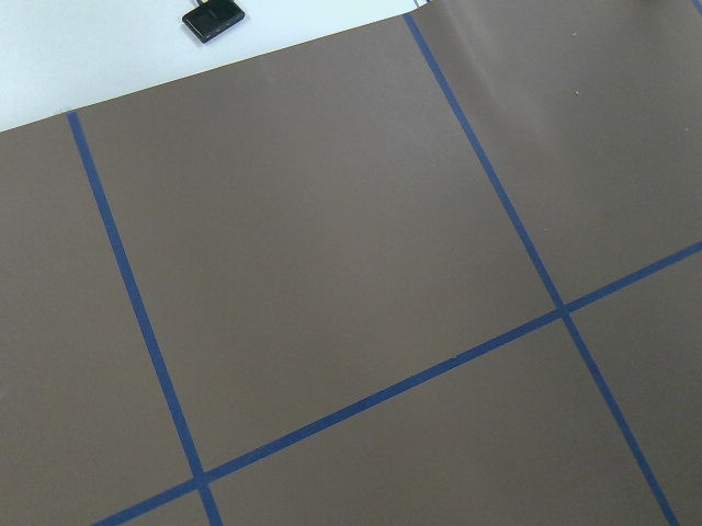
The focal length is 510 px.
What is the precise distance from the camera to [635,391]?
1.766 ft

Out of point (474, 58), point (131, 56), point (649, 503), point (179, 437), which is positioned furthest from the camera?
point (474, 58)

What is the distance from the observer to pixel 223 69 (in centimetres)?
57.1

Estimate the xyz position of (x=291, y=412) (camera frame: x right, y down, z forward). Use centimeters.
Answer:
(-5.7, 14.2, 49.0)

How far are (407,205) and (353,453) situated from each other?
0.26 meters

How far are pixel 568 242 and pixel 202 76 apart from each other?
1.476ft

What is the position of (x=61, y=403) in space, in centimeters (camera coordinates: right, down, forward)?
(-26.5, 12.8, 46.6)

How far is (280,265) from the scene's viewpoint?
0.53 metres

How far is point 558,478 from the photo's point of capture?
505mm

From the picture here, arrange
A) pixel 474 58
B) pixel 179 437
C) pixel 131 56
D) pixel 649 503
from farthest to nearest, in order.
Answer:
pixel 474 58, pixel 131 56, pixel 649 503, pixel 179 437

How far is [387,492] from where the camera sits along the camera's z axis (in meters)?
0.48

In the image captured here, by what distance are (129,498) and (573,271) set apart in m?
0.50

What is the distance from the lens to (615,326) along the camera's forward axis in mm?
555

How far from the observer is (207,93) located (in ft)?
1.85

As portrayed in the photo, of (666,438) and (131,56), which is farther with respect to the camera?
(131,56)

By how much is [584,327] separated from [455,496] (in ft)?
0.74

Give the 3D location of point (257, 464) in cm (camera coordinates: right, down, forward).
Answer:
(-8.7, 18.6, 47.5)

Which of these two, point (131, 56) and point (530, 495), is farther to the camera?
point (131, 56)

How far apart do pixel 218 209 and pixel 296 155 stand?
10.4cm

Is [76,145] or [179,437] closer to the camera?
[179,437]

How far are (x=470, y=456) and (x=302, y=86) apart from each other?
0.44m

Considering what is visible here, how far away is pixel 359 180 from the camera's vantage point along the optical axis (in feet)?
1.83

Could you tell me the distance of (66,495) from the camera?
448mm
